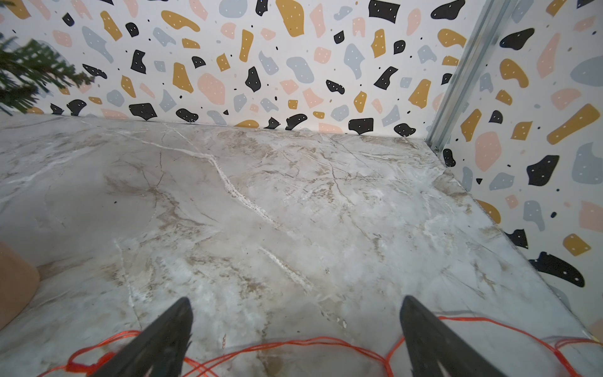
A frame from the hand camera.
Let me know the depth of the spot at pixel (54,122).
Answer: The camera is 16.7 inches from the spot at pixel (54,122).
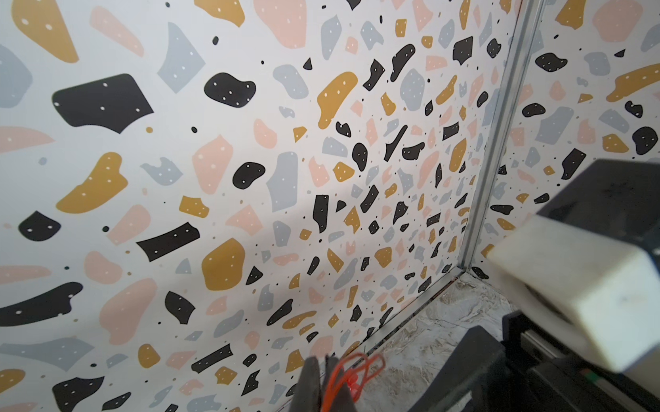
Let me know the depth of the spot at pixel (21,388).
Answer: The camera is 8.9 inches from the spot at pixel (21,388).
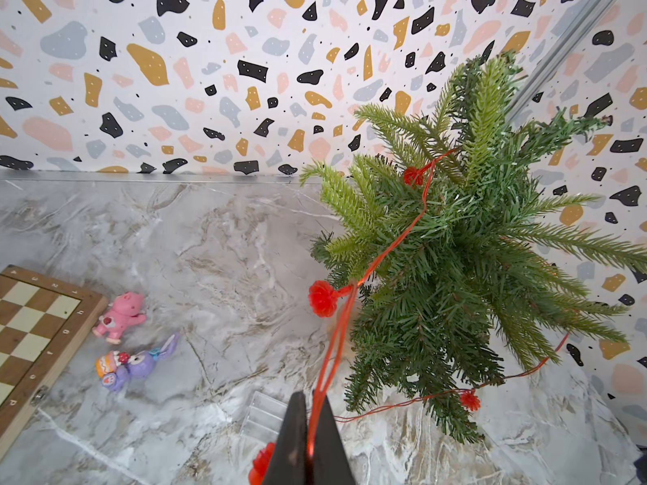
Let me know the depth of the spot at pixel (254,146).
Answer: The camera is 23.6 inches from the spot at pixel (254,146).
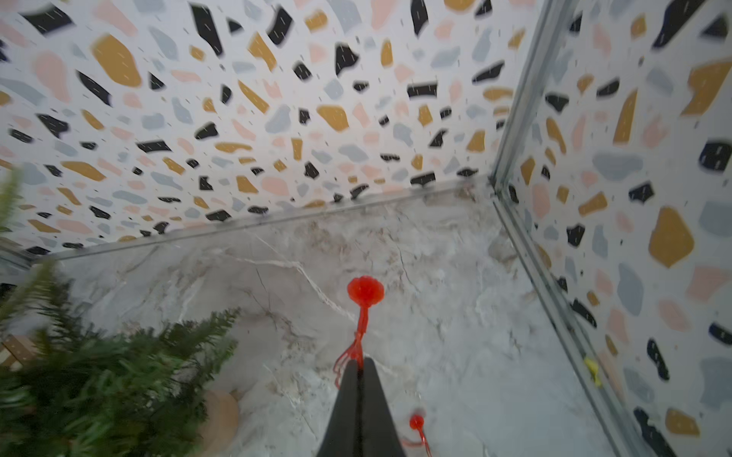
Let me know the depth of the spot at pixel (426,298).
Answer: The camera is 17.2 inches from the spot at pixel (426,298).
